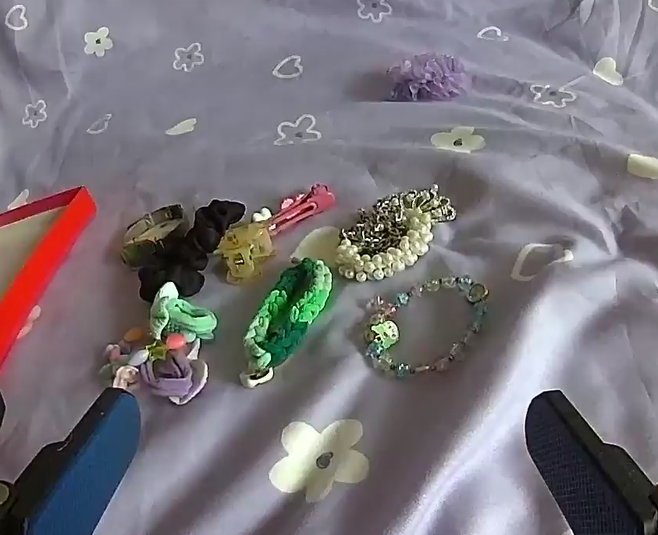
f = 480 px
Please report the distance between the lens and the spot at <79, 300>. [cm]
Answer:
32.9
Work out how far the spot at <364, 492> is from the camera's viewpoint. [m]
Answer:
0.171
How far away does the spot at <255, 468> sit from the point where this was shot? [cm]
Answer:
19.1
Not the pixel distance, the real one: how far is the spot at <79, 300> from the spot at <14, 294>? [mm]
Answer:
56
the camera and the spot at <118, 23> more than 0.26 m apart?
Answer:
yes
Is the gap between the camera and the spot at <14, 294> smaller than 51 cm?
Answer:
yes
